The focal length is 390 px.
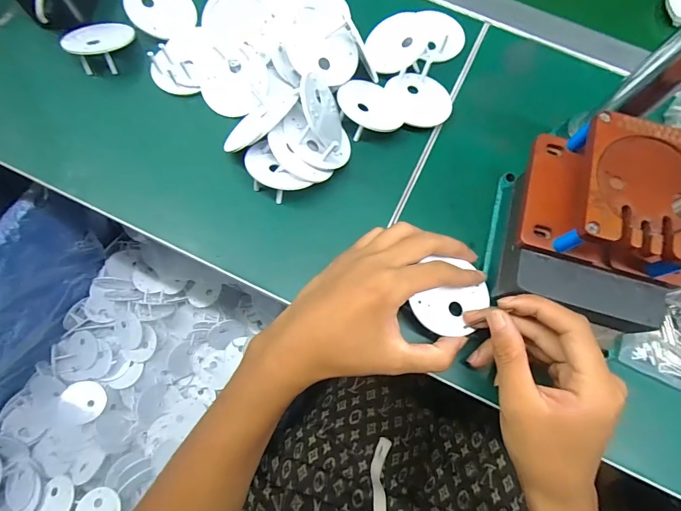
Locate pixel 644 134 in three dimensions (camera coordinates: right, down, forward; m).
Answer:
(0.187, -0.074, 0.239)

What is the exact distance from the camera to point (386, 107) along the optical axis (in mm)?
348

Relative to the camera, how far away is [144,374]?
2.079 ft

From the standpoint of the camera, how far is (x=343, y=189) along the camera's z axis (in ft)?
1.115

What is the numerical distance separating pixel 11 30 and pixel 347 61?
0.339 meters

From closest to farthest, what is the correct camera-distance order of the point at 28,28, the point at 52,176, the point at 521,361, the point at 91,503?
the point at 521,361 → the point at 52,176 → the point at 28,28 → the point at 91,503

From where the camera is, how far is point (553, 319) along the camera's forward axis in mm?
235

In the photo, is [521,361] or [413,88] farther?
[413,88]

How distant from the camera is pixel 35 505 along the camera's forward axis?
1.814 ft

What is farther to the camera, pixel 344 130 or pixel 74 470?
pixel 74 470

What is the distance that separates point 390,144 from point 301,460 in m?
0.350

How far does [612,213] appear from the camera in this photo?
0.736ft

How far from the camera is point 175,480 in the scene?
0.273 metres

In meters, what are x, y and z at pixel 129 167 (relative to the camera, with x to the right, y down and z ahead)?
(-0.188, -0.079, 0.346)

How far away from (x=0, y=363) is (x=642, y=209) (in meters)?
0.743

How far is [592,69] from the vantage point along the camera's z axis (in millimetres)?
376

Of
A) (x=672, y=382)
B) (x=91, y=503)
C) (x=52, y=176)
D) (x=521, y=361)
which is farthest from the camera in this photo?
(x=91, y=503)

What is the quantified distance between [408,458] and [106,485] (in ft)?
1.430

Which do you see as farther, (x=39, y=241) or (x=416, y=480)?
(x=39, y=241)

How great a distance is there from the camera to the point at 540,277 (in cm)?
26.6

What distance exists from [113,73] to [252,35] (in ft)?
0.450

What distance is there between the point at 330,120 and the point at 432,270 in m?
0.163

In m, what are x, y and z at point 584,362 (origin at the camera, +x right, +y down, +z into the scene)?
(0.140, 0.061, 0.223)
